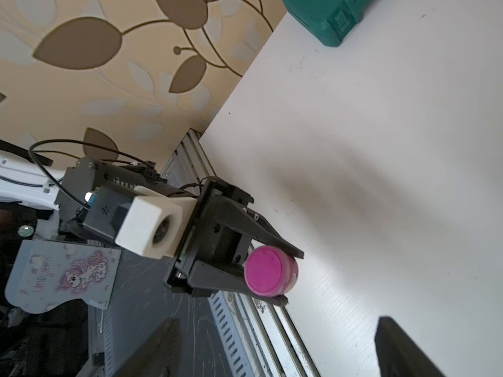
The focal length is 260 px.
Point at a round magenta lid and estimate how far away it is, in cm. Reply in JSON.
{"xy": [264, 270], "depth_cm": 18.7}
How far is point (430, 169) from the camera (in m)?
0.306
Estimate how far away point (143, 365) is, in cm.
7.4
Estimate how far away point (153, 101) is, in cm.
62.0
